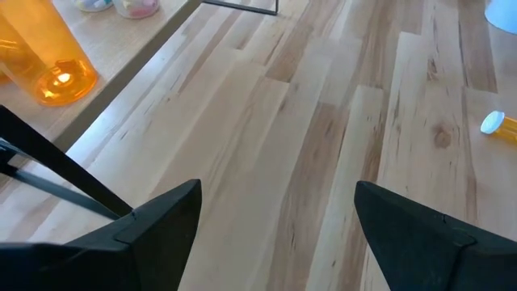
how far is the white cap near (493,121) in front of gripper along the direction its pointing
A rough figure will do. 20 centimetres
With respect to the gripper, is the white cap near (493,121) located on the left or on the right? Right
